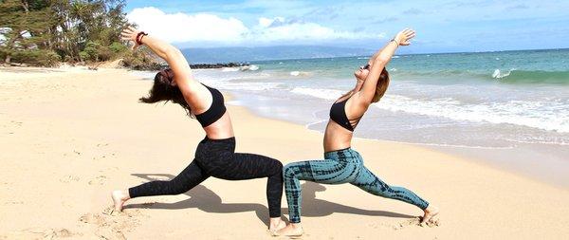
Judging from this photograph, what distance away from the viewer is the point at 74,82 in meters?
26.5

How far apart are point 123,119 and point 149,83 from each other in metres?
18.5

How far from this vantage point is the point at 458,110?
11672 mm

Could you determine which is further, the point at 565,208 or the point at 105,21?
the point at 105,21

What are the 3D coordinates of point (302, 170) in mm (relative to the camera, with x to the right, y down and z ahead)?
(145, 395, 3902)

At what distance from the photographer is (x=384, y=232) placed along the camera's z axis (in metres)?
4.01

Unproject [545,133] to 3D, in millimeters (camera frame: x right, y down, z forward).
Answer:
(4365, 222, 8305)

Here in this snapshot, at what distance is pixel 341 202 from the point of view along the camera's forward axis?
4.82 meters

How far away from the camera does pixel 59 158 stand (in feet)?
20.1

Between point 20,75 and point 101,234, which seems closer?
point 101,234

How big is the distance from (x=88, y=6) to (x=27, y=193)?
64758mm

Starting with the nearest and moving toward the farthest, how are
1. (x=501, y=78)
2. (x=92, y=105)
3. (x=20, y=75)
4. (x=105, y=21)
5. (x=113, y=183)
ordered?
(x=113, y=183)
(x=92, y=105)
(x=501, y=78)
(x=20, y=75)
(x=105, y=21)

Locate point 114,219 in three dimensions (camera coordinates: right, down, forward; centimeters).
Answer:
(-145, 85, 422)

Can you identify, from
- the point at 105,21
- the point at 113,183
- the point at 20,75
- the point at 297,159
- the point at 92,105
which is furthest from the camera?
the point at 105,21

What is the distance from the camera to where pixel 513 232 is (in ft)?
12.8

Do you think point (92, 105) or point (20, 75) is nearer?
point (92, 105)

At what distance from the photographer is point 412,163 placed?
21.0 feet

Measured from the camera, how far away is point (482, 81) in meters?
24.5

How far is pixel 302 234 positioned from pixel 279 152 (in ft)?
10.7

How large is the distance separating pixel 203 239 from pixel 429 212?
1.84 metres

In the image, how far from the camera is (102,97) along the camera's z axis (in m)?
17.1

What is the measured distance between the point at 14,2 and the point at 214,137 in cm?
3848

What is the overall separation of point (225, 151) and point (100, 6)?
68.3 m
